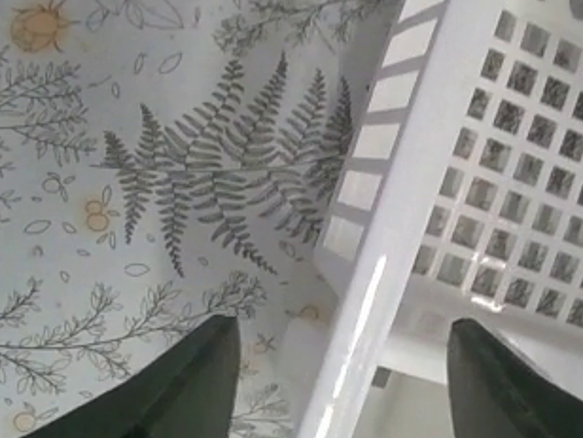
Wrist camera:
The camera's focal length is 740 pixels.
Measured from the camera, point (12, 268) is 0.324 m away.
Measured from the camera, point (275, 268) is 0.349 m away.
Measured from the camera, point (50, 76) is 0.319 m away.
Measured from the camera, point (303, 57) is 0.342 m away.
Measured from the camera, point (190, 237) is 0.339 m away.
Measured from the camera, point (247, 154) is 0.341 m away.
